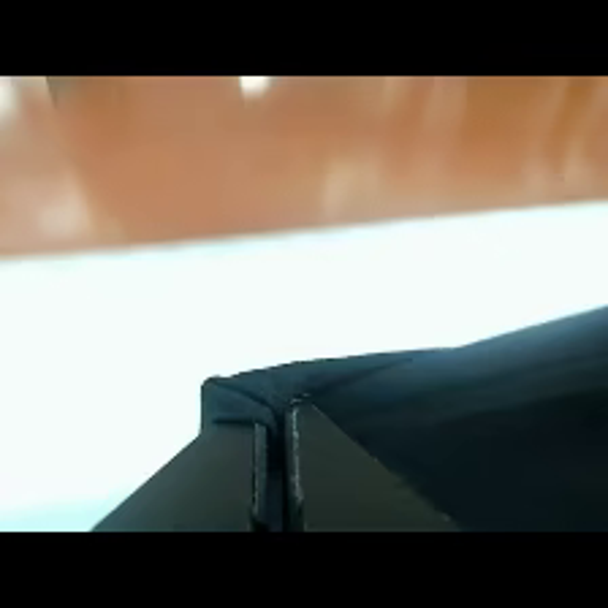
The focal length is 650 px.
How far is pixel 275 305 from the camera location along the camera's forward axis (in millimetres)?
840

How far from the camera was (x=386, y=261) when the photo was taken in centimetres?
88.8

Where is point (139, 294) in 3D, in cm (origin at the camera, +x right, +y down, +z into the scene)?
(-18.4, -2.5, 83.7)

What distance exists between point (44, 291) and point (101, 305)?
7.5 centimetres

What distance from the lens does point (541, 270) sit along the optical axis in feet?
2.927

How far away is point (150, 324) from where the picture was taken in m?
0.813

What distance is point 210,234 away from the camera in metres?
0.890

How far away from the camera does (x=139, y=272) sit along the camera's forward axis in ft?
2.804

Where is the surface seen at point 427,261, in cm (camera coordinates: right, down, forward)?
(19.7, -7.2, 89.1)

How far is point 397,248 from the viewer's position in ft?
2.957

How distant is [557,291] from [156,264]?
537 mm

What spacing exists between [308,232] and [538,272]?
1.049 feet

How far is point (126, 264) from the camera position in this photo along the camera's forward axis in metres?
0.857

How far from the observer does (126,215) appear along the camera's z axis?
0.893 metres

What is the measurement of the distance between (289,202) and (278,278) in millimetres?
130

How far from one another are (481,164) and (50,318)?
626 millimetres

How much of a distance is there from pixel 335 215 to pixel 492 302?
0.246m

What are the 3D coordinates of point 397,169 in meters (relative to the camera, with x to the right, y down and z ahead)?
(0.163, -0.206, 0.928)
